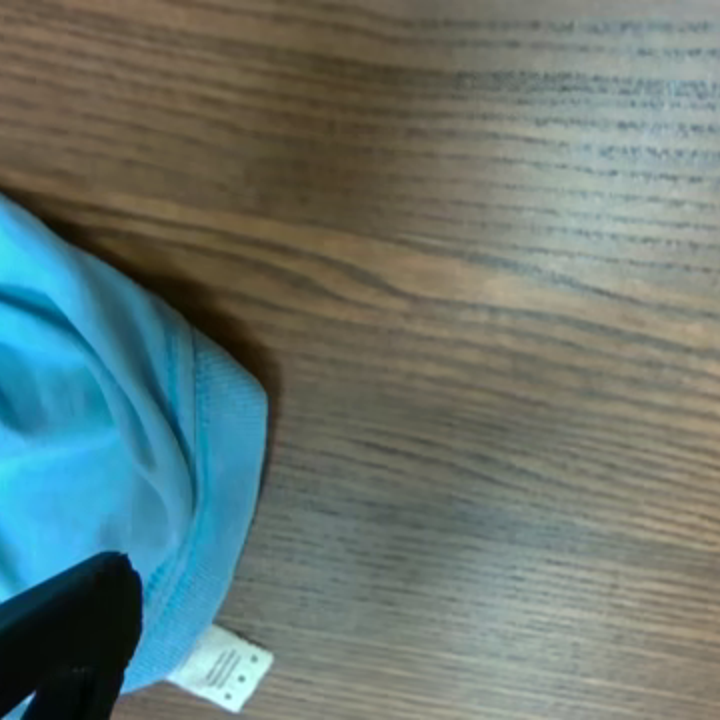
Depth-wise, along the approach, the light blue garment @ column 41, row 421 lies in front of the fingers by 7.3 cm.
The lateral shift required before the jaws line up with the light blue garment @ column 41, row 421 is 10.6 cm to the left.
